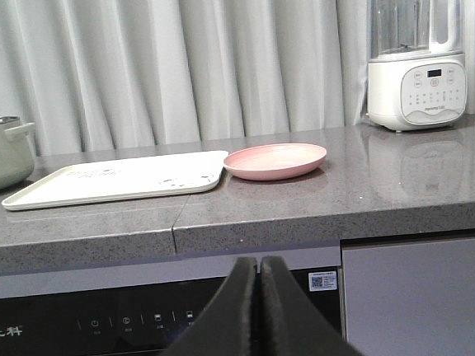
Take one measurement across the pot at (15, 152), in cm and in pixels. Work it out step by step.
Physical size ≈ 14.6 cm
Opposite edges: (15, 116), (15, 183)
Apparent size = 183 − 116 = 67 px
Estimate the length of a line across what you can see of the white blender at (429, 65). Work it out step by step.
Physical size ≈ 21.1 cm
Opposite edges: (369, 65), (463, 65)
Apparent size = 463 − 369 = 94 px
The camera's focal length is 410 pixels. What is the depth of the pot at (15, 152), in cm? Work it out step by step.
Depth = focal length × physical size / apparent size = 410 × 14.6 / 67 = 89.3 cm
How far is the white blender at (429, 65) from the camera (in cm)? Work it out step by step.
Depth = focal length × physical size / apparent size = 410 × 21.1 / 94 = 92.0 cm
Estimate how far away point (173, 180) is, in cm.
77.5
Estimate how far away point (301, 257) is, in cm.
58.2
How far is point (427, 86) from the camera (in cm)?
91.1
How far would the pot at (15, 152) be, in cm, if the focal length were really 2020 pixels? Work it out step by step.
Depth = focal length × physical size / apparent size = 2020 × 14.6 / 67 = 440.2 cm
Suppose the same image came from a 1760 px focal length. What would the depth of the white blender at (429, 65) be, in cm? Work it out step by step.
Depth = focal length × physical size / apparent size = 1760 × 21.1 / 94 = 395.1 cm
